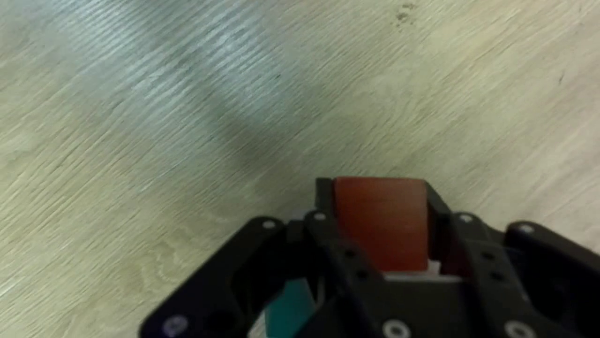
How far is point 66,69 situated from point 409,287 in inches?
10.79

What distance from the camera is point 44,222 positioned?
254 mm

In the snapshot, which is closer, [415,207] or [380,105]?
[415,207]

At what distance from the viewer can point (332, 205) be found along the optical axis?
138 millimetres

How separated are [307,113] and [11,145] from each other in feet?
0.712

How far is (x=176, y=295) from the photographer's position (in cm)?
8.8

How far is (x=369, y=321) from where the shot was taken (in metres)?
0.071

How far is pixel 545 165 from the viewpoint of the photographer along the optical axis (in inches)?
12.18

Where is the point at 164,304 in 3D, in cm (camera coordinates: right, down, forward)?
(-3.4, 3.3, 8.5)

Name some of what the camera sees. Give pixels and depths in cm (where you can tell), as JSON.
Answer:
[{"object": "green block", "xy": [288, 312]}, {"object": "table", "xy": [141, 211], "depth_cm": 26.3}]

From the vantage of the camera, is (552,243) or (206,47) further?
(206,47)

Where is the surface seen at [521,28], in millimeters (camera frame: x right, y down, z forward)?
(189, -123, 297)

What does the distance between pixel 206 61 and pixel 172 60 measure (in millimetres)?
25

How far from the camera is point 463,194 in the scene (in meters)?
0.300

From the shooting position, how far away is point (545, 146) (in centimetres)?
30.8

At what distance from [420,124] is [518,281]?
21.8 centimetres

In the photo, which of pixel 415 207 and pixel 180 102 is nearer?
pixel 415 207

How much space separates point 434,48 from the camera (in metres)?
0.288
